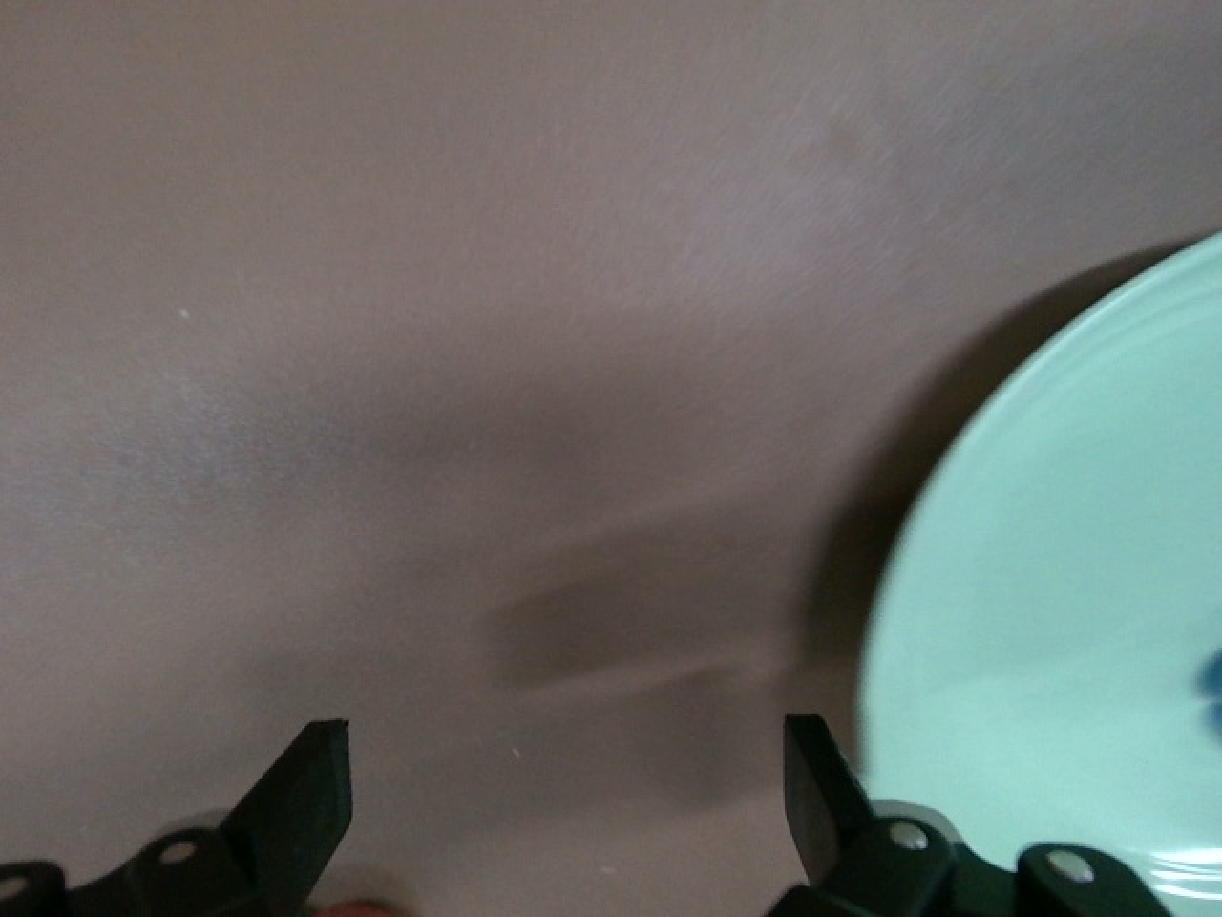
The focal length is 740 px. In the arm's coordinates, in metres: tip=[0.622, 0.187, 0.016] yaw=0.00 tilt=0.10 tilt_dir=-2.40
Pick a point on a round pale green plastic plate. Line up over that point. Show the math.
Round pale green plastic plate: at (1045, 629)
Spot straight below the gripper: (577, 687)
Offset right in the image ≈ 0.109 m
Offset up in the image ≈ 0.018 m
Image right, in the arm's axes = (cos(yaw), sin(yaw)) = (cos(0.00), sin(0.00)) = (1.000, 0.000)
Image up, in the arm's axes = (-sin(yaw), cos(yaw)) = (0.000, 1.000)
Move = offset right · image right + offset up · image up = 0.109 · (1.000, 0.000) + 0.018 · (0.000, 1.000) = (0.109, 0.018) m
New position = tip + move = (0.622, 0.187) + (0.109, 0.018) = (0.731, 0.205) m
Length of the move = √(0.109² + 0.018²) = 0.110 m
Lined up before the move (within 0.02 m)? 0.110 ≥ 0.02, so no
